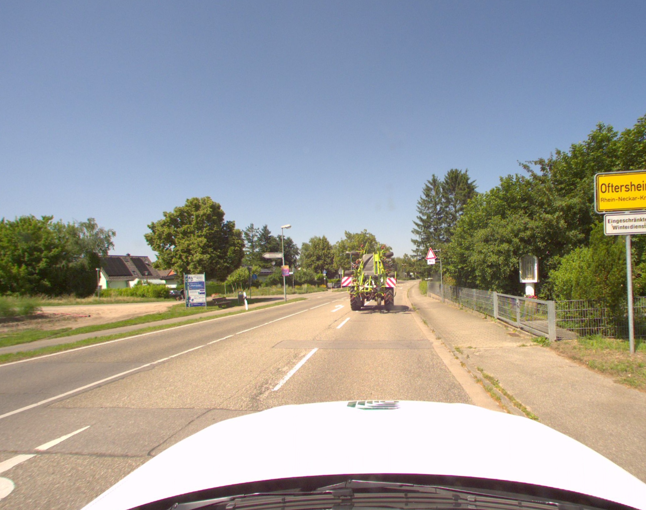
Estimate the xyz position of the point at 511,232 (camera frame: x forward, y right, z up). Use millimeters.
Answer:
(10057, 6400, 749)

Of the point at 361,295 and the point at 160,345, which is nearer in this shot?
the point at 160,345

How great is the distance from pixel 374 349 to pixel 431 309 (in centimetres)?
1008

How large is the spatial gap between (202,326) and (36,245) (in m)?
56.5

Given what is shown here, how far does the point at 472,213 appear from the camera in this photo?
13.1 metres

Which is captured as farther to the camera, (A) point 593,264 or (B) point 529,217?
(B) point 529,217

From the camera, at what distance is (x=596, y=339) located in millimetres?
5522

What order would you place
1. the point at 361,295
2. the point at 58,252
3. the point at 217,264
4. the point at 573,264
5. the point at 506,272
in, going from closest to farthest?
the point at 573,264
the point at 506,272
the point at 361,295
the point at 217,264
the point at 58,252

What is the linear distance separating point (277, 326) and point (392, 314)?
5.47 meters

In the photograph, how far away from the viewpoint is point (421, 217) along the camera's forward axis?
50.6 metres

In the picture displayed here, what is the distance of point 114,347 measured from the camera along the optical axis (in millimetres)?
8733

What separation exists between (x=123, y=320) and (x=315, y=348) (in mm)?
17662

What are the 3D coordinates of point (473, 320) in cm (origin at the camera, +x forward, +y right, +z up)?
(1041, 533, -227)

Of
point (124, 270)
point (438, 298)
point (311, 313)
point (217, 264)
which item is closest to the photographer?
point (311, 313)

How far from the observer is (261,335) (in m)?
9.68

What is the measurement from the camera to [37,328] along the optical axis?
18.3 meters

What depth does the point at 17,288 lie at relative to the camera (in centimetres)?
4635

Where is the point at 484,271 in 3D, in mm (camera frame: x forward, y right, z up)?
(10827, 5875, -587)

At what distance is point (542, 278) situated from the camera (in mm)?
9711

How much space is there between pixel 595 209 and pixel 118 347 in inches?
435

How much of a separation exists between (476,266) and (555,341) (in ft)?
20.4

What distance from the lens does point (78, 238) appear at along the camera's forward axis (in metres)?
51.6

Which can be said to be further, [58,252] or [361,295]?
[58,252]
